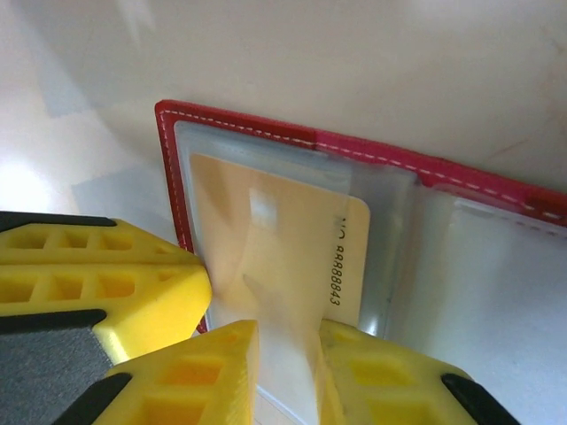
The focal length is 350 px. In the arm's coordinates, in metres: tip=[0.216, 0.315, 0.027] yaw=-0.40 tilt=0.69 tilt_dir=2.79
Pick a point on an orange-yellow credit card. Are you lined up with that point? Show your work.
Orange-yellow credit card: pixel (267, 257)
Where the gripper would land if it went straight down: (298, 325)
Offset right in the picture ≈ -0.011 m
Offset up in the picture ≈ 0.018 m
Picture right, in the arm's axes = (cos(yaw), sin(yaw)) = (cos(-0.40), sin(-0.40)) = (0.921, -0.389)
Picture up, in the arm's axes = (-sin(yaw), cos(yaw)) = (0.389, 0.921)
Move = offset right · picture right + offset up · picture up = -0.011 · (0.921, -0.389) + 0.018 · (0.389, 0.921) = (-0.003, 0.021) m
Target = tip + move = (0.216, 0.315) + (-0.003, 0.021) = (0.213, 0.336) m
Length of the move = √((-0.003)² + 0.021²) = 0.021 m
Lined up (within 0.02 m)? 0.021 ≥ 0.02, so no
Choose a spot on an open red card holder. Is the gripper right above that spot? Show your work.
Open red card holder: pixel (381, 159)
Where the gripper would land if it went straight down: (298, 325)
Offset right in the picture ≈ 0.015 m
Offset up in the picture ≈ 0.050 m
Picture right, in the arm's axes = (cos(yaw), sin(yaw)) = (cos(-0.40), sin(-0.40)) = (0.921, -0.389)
Picture up, in the arm's axes = (-sin(yaw), cos(yaw)) = (0.389, 0.921)
Move = offset right · picture right + offset up · picture up = 0.015 · (0.921, -0.389) + 0.050 · (0.389, 0.921) = (0.033, 0.040) m
Target = tip + move = (0.216, 0.315) + (0.033, 0.040) = (0.249, 0.355) m
Length of the move = √(0.033² + 0.040²) = 0.052 m
Lined up (within 0.02 m)? 0.052 ≥ 0.02, so no
